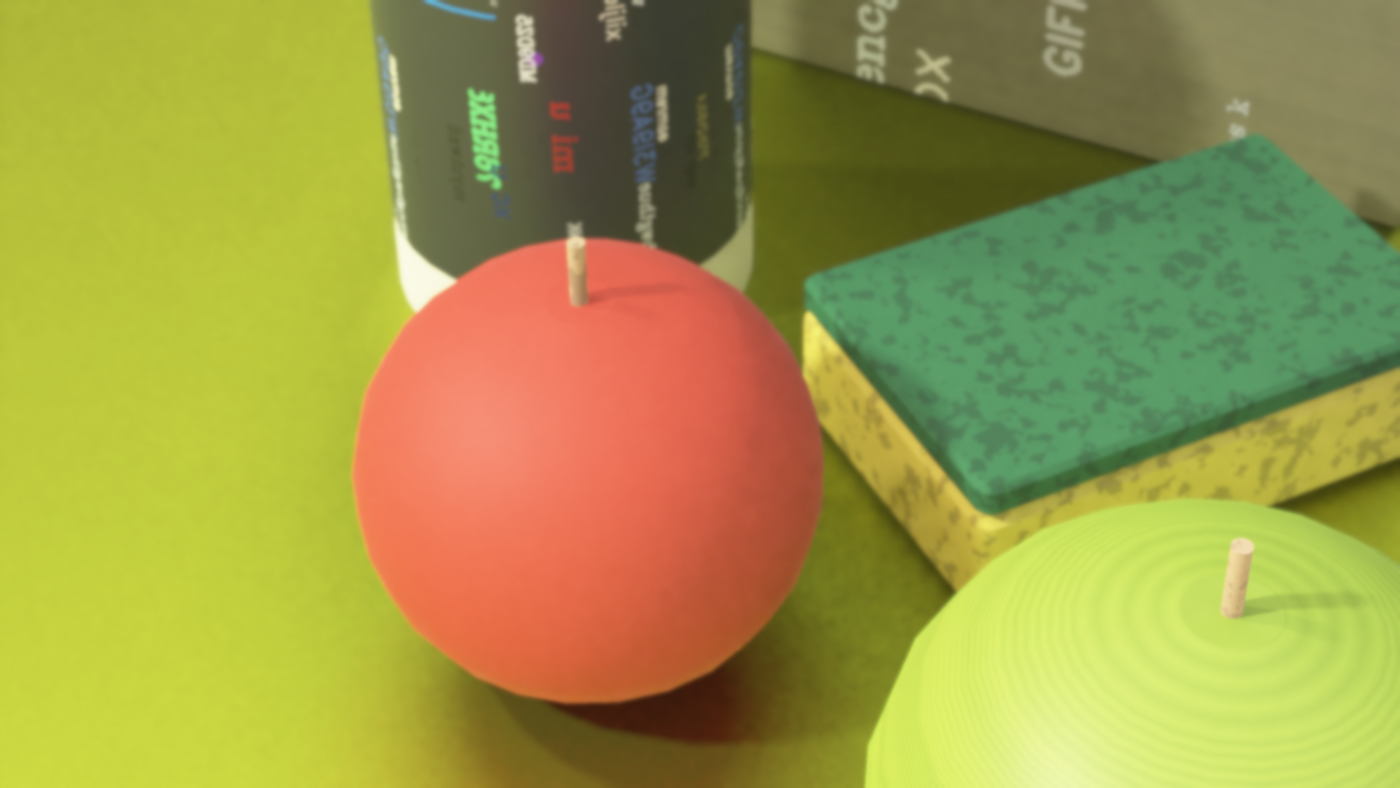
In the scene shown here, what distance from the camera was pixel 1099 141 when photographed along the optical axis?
1.622ft

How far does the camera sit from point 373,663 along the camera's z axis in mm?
397

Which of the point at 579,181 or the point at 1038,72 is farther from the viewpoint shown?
the point at 1038,72

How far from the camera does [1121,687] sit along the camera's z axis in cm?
29.1

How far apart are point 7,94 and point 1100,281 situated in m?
0.225

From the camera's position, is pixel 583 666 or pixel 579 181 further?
pixel 579 181

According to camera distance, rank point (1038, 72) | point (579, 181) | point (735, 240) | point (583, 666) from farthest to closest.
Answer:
point (1038, 72) > point (735, 240) > point (579, 181) > point (583, 666)

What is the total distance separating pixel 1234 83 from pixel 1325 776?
0.699 feet

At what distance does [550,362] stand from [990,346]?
0.085 metres

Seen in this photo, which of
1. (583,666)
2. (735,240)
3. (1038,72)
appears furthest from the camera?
(1038,72)

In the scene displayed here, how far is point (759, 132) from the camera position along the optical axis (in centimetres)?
50.1

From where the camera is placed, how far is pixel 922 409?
39.8cm

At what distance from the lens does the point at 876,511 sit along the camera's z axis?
42.0 cm

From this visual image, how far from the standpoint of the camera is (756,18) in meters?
0.517

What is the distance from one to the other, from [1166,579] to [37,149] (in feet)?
0.907

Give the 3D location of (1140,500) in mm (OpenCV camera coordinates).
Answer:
(67, 16, 401)

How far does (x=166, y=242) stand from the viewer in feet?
1.567

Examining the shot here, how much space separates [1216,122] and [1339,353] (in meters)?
0.085

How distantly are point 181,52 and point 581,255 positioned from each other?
0.197 m

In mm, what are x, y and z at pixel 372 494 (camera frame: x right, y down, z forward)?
(-46, 14, 366)

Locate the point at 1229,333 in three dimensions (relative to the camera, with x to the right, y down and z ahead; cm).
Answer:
(8.3, -0.9, 41.0)

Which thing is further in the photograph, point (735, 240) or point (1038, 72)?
point (1038, 72)

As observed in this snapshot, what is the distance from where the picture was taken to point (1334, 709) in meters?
0.288
